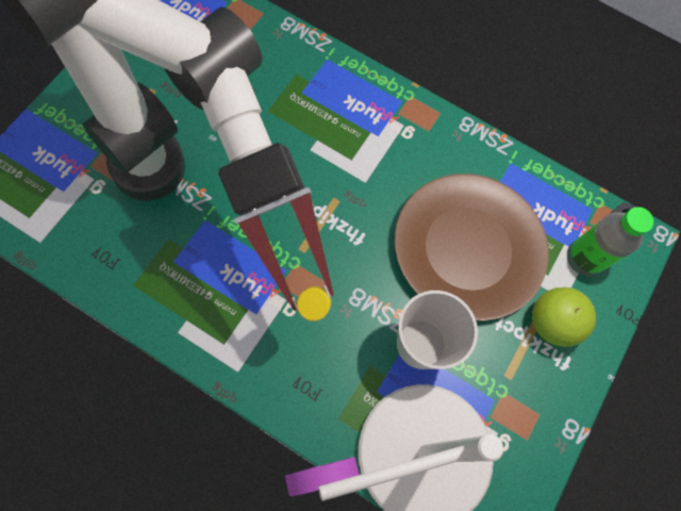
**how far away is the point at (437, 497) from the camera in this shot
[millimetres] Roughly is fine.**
about 700 mm

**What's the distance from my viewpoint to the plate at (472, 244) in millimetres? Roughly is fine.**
about 816 mm

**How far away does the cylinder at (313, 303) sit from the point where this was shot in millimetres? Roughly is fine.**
about 651 mm

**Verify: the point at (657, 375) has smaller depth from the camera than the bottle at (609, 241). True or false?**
false

